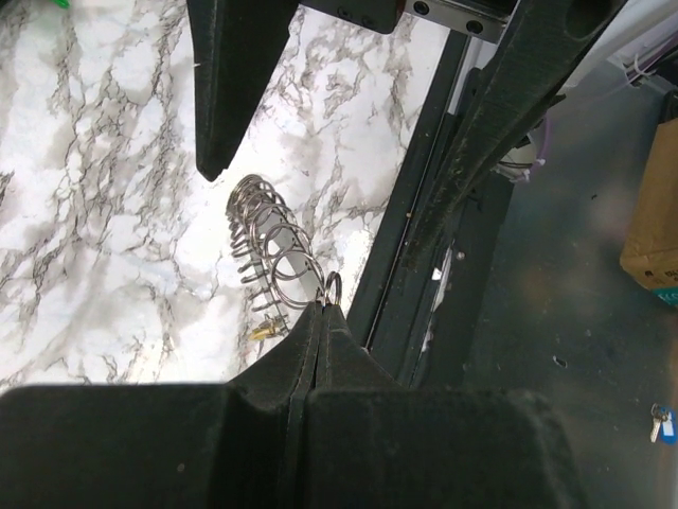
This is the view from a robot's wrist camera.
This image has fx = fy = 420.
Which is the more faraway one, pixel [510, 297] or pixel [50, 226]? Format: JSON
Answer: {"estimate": "pixel [510, 297]"}
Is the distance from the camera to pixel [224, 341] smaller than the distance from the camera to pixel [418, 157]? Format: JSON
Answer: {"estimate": true}
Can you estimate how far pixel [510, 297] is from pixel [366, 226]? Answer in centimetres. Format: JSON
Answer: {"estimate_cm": 21.6}
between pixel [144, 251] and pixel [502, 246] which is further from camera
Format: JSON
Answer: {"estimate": "pixel [502, 246]"}
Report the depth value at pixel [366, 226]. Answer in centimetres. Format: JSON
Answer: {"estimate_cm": 51.2}
